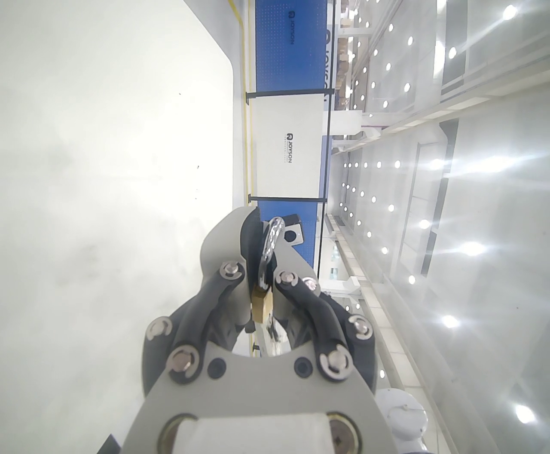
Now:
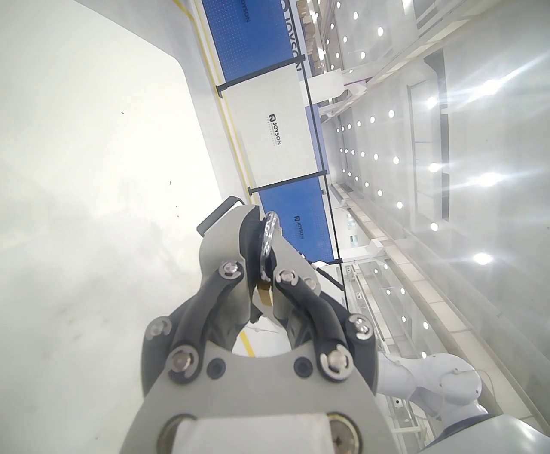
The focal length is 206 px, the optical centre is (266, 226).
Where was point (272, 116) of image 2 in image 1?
[290, 135]
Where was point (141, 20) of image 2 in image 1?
[196, 12]
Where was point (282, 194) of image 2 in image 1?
[280, 209]
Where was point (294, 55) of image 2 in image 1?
[325, 86]
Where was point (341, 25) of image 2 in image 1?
[373, 71]
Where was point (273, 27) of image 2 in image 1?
[313, 56]
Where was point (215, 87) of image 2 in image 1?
[245, 94]
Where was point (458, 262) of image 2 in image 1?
[426, 319]
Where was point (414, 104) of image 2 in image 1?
[420, 161]
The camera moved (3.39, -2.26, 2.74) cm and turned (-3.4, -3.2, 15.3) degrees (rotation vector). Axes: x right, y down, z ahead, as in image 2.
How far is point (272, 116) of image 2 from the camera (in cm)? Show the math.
Match in image 1: (290, 135)
Lens distortion: small
Without the rotation = (290, 135) rotated by (3.4, 3.2, -15.3) degrees = (275, 115)
Shift in x = 275 − 272 = 3 px, too small to triangulate
Depth ≈ 264.8 cm
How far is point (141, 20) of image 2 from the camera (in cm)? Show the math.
Match in image 1: (196, 12)
Lens distortion: too large to triangulate
Depth ≈ 140.5 cm
